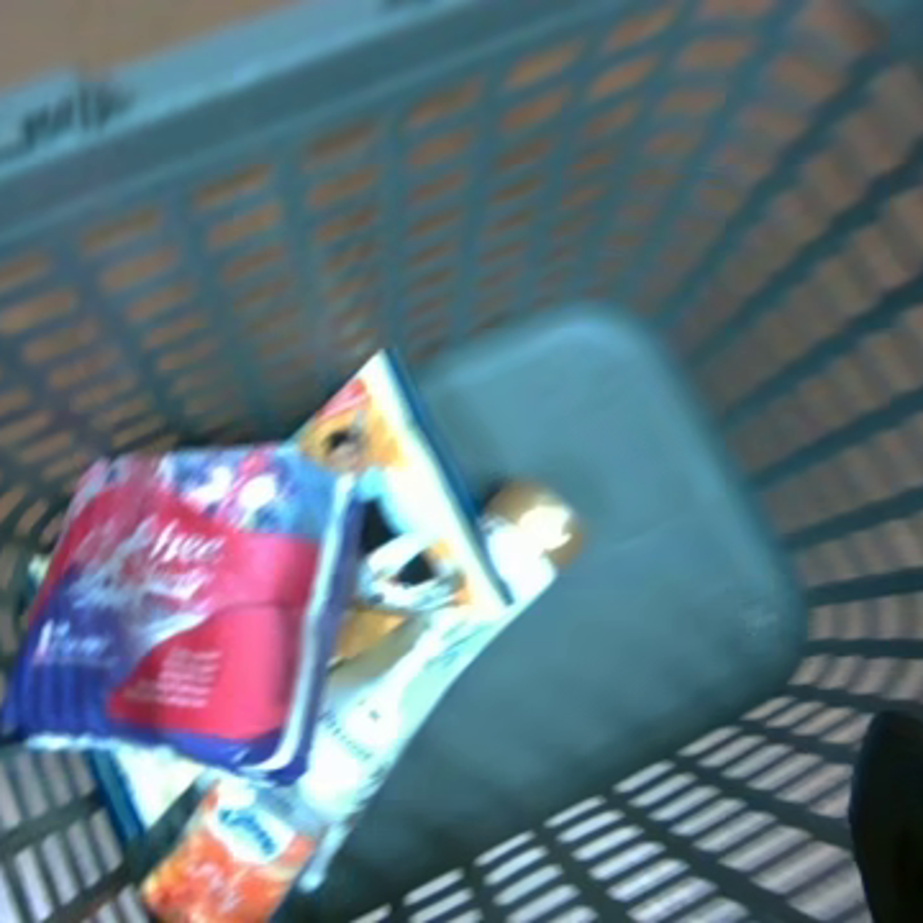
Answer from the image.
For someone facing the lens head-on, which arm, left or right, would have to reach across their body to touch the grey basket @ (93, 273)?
Left
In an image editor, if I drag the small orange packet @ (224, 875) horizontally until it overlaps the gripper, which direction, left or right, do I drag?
Right
